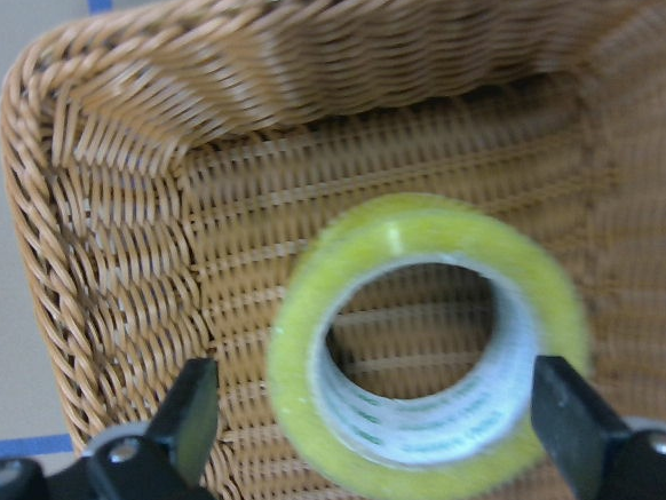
far object the spot at pixel x=335, y=16 vs the spot at pixel x=9, y=420	the spot at pixel x=9, y=420
more distant of the spot at pixel x=168, y=52 / the spot at pixel x=577, y=112	the spot at pixel x=577, y=112
dist the spot at pixel x=9, y=420 to the spot at pixel x=168, y=52	8.0 inches
the spot at pixel x=466, y=443 camera distance	7.7 inches
the spot at pixel x=288, y=152 distance to camera	8.5 inches
the spot at pixel x=657, y=182 z-depth	7.7 inches
